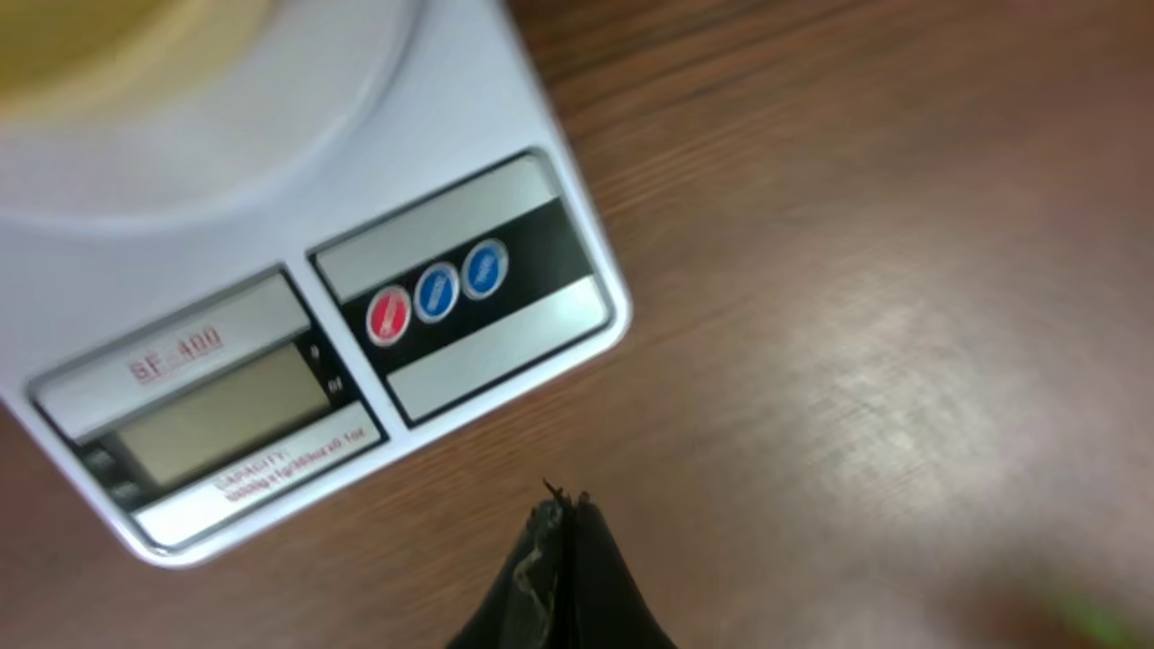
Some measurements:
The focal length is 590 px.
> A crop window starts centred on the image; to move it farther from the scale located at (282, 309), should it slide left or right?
right
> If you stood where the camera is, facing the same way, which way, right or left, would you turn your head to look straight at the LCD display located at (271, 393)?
left
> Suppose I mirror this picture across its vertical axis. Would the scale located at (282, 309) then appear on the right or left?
right
